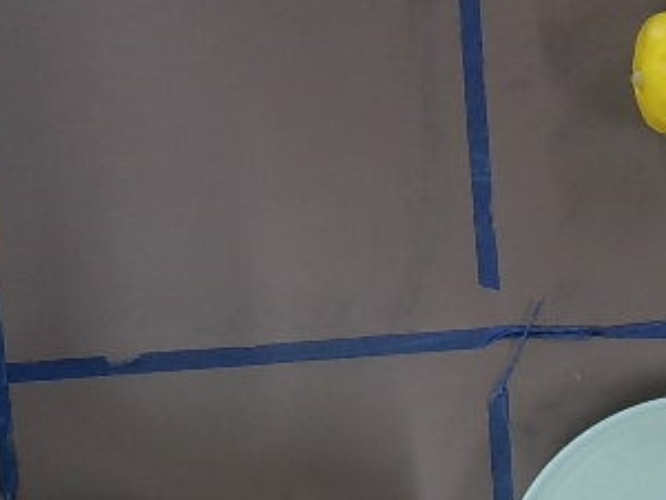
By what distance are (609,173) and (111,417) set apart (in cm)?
27.2

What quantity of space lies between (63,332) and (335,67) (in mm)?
186

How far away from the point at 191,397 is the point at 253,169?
0.382 ft

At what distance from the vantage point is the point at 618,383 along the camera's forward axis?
489 mm

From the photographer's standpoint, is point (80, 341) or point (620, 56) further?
point (80, 341)

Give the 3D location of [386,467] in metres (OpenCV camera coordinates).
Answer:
(0.026, 0.108, 0.503)

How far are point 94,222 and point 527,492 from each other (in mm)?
246

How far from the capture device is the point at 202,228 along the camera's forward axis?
0.509 metres

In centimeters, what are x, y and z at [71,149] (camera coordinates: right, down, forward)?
(-12.4, -4.8, 51.4)

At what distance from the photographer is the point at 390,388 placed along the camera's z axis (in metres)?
0.502

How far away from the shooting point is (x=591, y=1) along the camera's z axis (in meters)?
0.483

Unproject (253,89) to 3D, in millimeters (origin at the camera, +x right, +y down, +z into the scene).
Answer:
(-37, -76, 503)

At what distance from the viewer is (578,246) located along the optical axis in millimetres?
488

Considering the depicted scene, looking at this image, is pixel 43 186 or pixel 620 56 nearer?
pixel 620 56

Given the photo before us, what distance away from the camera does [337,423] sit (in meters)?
0.505

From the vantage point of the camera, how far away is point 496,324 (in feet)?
1.623

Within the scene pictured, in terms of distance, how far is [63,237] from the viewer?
517 millimetres

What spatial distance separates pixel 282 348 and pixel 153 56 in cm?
15.2

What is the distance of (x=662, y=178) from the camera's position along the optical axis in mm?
482

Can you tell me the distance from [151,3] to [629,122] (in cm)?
23.4
